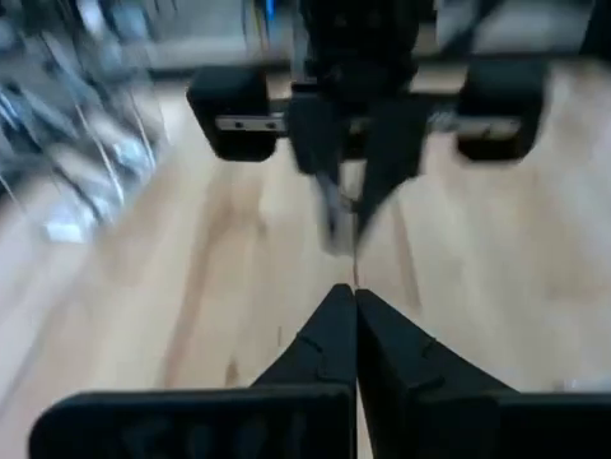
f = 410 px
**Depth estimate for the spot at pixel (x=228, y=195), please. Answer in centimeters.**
about 40.5 cm

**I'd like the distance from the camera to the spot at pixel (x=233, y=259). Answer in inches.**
about 13.3 in

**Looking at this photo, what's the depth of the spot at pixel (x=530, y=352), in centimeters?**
about 25.3 cm

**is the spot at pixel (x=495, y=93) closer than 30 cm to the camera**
yes

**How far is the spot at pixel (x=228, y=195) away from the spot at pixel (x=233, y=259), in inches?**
about 3.5 in

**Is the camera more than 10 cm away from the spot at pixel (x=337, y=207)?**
yes

